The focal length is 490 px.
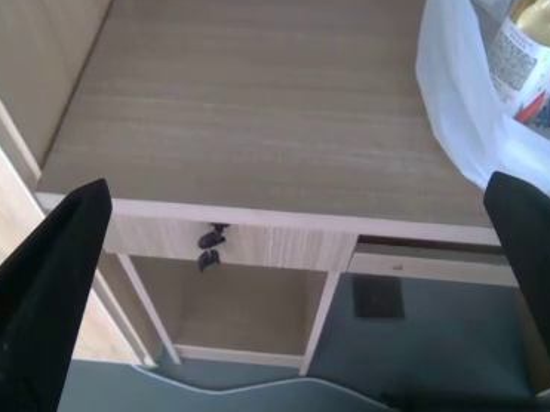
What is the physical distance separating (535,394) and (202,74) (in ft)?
3.253

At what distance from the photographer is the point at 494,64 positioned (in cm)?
47.3

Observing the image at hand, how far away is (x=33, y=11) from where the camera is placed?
445 millimetres

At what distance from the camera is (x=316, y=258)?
0.572 m

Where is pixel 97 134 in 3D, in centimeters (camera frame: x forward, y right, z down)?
(50.4, -18.5, -7.4)

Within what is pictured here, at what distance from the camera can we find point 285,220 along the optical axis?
469mm

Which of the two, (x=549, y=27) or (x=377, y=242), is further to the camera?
(x=377, y=242)

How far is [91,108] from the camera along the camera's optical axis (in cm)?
52.3

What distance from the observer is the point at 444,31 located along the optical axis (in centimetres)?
47.8

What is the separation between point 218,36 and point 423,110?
0.840ft

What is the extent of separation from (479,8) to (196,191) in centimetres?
43.7

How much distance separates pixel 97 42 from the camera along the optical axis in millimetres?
584

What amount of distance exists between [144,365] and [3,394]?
1.032 m

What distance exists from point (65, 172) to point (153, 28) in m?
0.230

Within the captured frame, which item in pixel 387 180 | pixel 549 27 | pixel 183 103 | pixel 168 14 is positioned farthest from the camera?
pixel 168 14

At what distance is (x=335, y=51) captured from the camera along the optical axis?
1.956 ft

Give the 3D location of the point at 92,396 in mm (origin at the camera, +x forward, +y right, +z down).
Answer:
(1034, -392, 410)

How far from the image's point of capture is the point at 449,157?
470 millimetres

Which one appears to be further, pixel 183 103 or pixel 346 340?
pixel 346 340

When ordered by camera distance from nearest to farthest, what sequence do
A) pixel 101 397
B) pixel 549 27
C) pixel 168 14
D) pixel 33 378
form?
1. pixel 33 378
2. pixel 549 27
3. pixel 168 14
4. pixel 101 397

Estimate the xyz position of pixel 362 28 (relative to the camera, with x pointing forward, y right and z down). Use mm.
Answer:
(623, 108, -219)

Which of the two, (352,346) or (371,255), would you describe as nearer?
(371,255)

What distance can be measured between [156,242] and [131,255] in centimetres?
11.4
